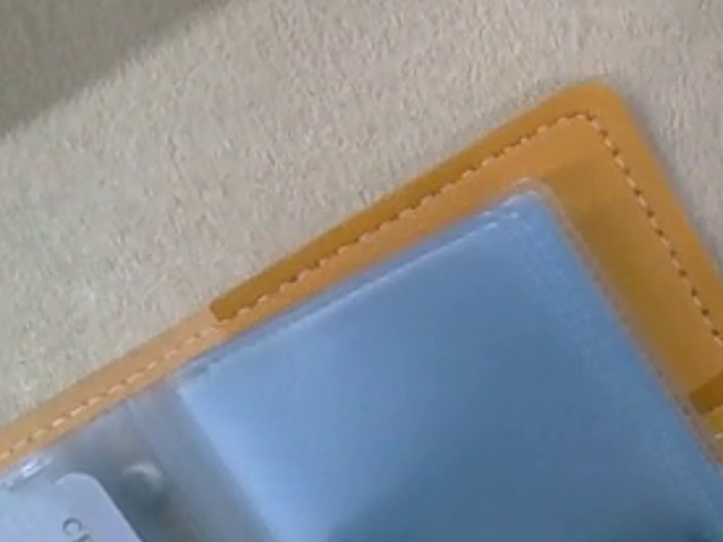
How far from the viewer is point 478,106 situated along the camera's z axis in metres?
0.148

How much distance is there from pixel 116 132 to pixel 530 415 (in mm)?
65

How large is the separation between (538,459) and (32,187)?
0.074m

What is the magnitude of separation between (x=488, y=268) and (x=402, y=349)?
1.5 cm

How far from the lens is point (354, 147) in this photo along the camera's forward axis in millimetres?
151

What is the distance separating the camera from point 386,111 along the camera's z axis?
0.150 m

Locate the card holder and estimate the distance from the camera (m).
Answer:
[601,171], 0.145 m

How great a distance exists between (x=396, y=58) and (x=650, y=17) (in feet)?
0.108

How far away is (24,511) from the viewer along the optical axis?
0.146 m

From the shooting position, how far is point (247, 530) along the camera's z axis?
145 mm

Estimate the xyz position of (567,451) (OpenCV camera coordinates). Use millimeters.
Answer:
(26, 22, 137)

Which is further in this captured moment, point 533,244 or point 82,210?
point 82,210

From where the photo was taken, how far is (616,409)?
0.444 feet

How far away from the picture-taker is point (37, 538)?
5.74 inches

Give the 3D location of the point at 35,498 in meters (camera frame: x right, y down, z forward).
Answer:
(-0.039, 0.028, 0.146)

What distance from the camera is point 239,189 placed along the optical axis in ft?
0.503

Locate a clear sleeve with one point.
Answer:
(496,407)
